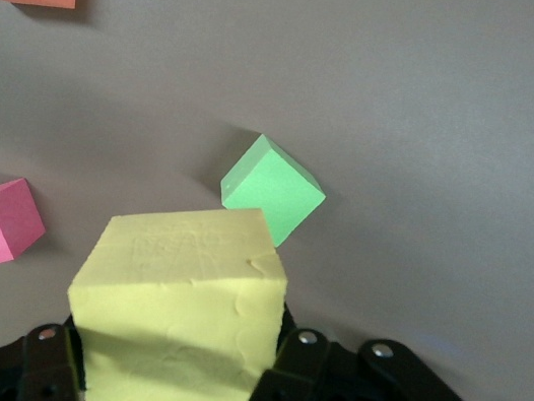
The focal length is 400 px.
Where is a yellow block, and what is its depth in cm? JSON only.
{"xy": [176, 294], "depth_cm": 11.2}
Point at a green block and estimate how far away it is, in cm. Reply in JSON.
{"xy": [266, 180], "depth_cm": 30.8}
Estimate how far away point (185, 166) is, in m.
0.37
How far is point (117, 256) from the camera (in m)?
0.13
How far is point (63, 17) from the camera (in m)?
0.34
